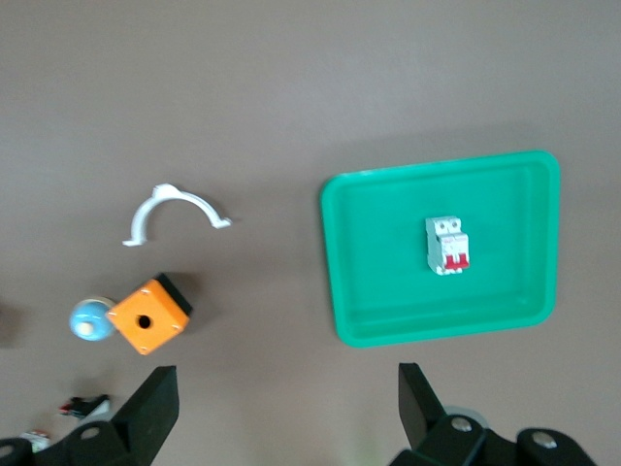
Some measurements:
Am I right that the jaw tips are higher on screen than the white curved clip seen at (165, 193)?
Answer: No.
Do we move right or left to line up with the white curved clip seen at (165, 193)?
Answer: I'd say left.
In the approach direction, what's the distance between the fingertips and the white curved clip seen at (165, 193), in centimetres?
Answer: Something like 37.0 cm.
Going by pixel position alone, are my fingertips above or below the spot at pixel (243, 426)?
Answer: The fingertips appear above the spot at pixel (243, 426) in the picture.
